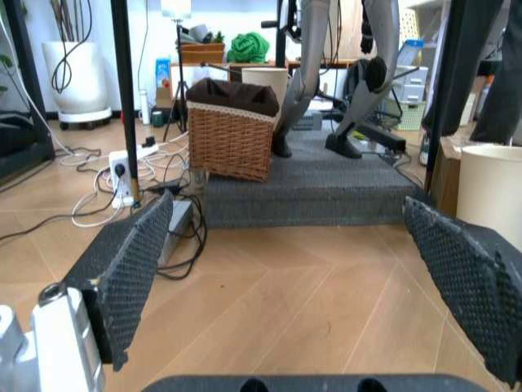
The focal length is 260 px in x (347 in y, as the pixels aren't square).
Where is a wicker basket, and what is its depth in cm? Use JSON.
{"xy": [229, 139], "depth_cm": 91.4}
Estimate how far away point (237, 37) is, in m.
2.170
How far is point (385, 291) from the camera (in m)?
0.704
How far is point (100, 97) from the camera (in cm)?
213.8
